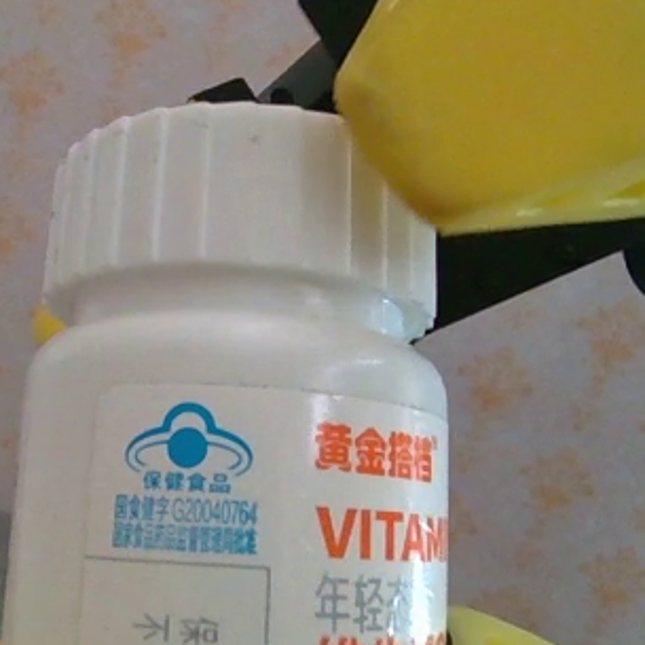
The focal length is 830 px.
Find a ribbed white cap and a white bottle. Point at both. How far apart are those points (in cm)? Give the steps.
Ribbed white cap: at (246, 185), depth ≈ 7.2 cm
White bottle: at (227, 607), depth ≈ 6.4 cm
Gap across the image ≈ 3.4 cm
Depth gap = 7.2 − 6.4 = 0.8 cm
Straight-line distance = √(gap across the image² + depth gap²) = √(3.4² + 0.8²) = 3.5 cm
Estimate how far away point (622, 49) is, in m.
0.07
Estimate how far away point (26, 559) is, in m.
0.07
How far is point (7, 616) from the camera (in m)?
0.07
